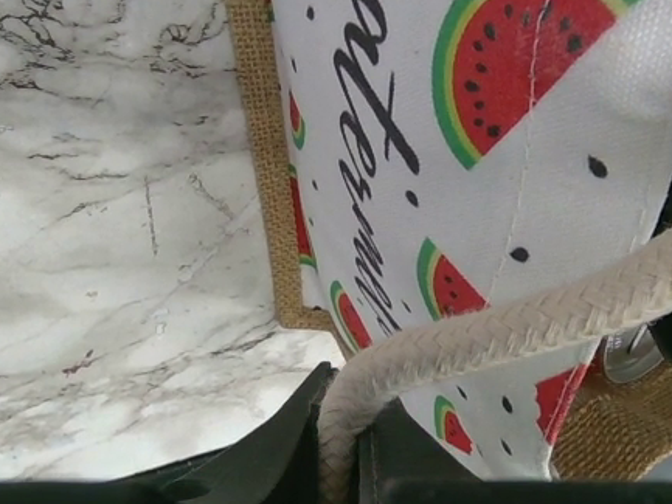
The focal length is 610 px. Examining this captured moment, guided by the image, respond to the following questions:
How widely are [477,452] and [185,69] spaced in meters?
0.148

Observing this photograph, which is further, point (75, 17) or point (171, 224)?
point (171, 224)

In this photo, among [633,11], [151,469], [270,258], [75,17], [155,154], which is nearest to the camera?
[633,11]

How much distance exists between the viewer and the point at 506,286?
0.118 metres

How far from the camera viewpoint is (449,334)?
88 millimetres

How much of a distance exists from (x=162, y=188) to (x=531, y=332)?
168 mm

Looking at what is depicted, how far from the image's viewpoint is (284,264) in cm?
26.2

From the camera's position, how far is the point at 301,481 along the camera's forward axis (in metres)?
0.075

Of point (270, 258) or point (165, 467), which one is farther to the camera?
point (165, 467)

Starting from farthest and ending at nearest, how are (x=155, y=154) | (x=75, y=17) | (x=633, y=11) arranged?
(x=155, y=154) → (x=75, y=17) → (x=633, y=11)

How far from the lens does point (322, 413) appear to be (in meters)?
0.103

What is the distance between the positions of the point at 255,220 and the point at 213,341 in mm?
61

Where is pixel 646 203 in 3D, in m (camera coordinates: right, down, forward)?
(0.046, -0.007, 0.087)

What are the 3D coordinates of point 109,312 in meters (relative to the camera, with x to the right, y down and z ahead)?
(-0.086, 0.023, 0.237)

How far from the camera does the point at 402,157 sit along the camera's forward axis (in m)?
0.136

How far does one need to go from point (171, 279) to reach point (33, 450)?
0.094 metres

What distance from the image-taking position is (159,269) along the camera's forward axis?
237mm

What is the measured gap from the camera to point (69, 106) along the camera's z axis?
7.57 inches

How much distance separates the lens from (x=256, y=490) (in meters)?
0.071

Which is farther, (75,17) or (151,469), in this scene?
(151,469)

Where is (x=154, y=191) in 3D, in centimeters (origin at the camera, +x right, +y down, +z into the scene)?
(-6.3, -2.1, 22.0)

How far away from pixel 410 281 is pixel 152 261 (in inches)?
4.67

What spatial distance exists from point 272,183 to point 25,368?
0.379 ft
